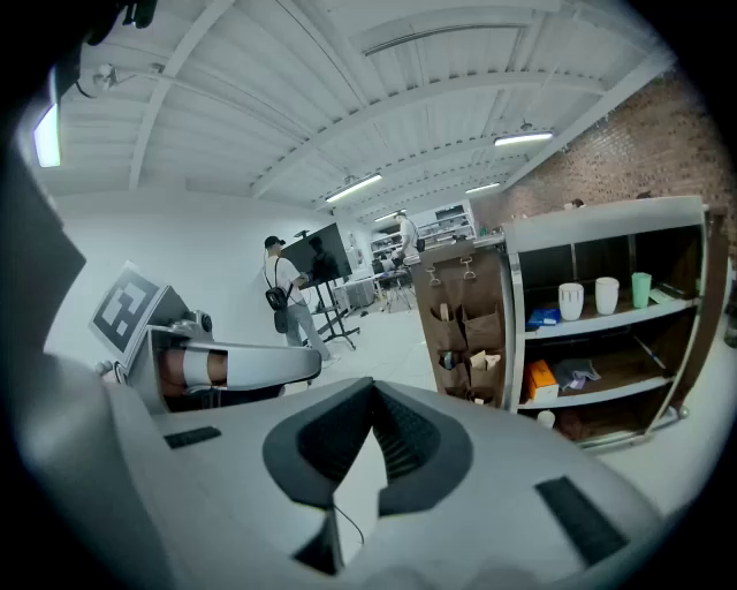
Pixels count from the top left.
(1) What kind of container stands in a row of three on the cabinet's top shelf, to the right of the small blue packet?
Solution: Cups
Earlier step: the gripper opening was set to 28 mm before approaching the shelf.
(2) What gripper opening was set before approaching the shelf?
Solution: 28 mm
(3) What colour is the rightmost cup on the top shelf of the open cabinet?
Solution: Light green
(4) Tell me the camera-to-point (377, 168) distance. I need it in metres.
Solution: 3.0 m
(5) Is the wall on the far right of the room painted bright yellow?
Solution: No, it's brick
